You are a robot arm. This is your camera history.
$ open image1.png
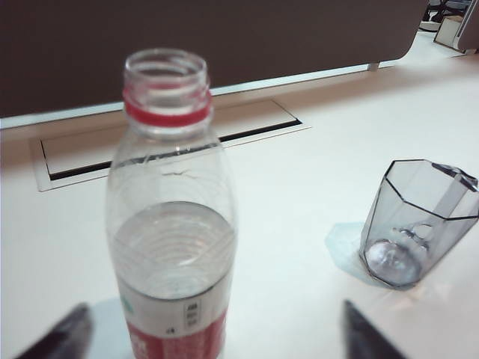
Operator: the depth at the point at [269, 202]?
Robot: 0.404 m
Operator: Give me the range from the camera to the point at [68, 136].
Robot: 0.470 m
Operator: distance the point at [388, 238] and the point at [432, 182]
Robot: 0.071 m
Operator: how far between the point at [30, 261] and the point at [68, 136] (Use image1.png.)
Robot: 0.214 m
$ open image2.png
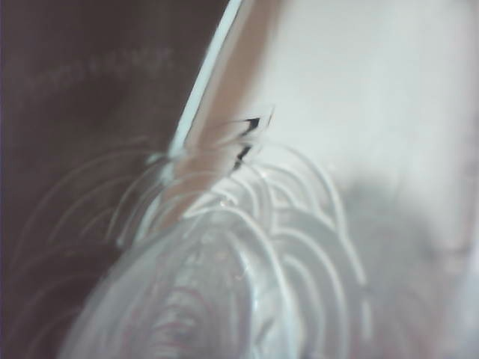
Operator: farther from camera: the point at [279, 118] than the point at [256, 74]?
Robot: No
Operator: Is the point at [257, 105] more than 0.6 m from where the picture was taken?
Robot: No
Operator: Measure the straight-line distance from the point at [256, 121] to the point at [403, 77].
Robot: 0.139 m
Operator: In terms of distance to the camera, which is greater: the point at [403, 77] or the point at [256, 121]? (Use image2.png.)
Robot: The point at [256, 121]
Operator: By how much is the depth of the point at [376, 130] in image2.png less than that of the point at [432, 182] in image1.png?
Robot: 0.099 m
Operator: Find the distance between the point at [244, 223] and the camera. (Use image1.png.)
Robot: 0.373 m
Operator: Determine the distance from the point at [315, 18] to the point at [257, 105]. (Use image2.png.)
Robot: 0.100 m
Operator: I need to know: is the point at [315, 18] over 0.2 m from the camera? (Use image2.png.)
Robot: Yes
